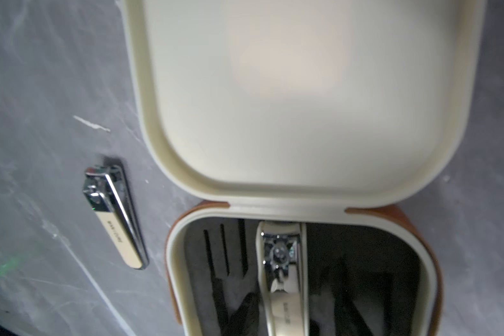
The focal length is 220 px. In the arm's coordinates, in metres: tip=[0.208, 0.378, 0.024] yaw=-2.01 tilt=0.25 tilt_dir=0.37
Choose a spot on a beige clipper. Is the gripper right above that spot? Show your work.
Beige clipper: at (289, 327)
Spot straight below the gripper: (285, 307)
Error right in the image: about 0.002 m
Error up in the image: about -0.010 m
Image right, in the arm's axes = (cos(yaw), sin(yaw)) = (cos(-2.01), sin(-2.01)) = (-0.425, -0.905)
Image up, in the arm's axes = (-sin(yaw), cos(yaw)) = (0.905, -0.425)
Move = error right * image right + error up * image up = 0.002 * (-0.425, -0.905) + (-0.010) * (0.905, -0.425) = (-0.010, 0.002) m
Target = tip + move = (0.208, 0.378) + (-0.010, 0.002) = (0.198, 0.380) m
Length of the move = sqrt((-0.010)^2 + 0.002^2) = 0.010 m
Lined up (within 0.02 m)? 0.010 < 0.02, so yes
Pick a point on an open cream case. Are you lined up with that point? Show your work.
Open cream case: at (305, 94)
Spot straight below the gripper: (285, 307)
Error right in the image: about 0.005 m
Error up in the image: about 0.083 m
Image right, in the arm's axes = (cos(yaw), sin(yaw)) = (cos(-2.01), sin(-2.01)) = (-0.425, -0.905)
Image up, in the arm's axes = (-sin(yaw), cos(yaw)) = (0.905, -0.425)
Move = error right * image right + error up * image up = 0.005 * (-0.425, -0.905) + 0.083 * (0.905, -0.425) = (0.073, -0.040) m
Target = tip + move = (0.208, 0.378) + (0.073, -0.040) = (0.281, 0.338) m
Length of the move = sqrt(0.073^2 + (-0.040)^2) = 0.083 m
Lined up (within 0.02 m)? 0.083 >= 0.02, so no
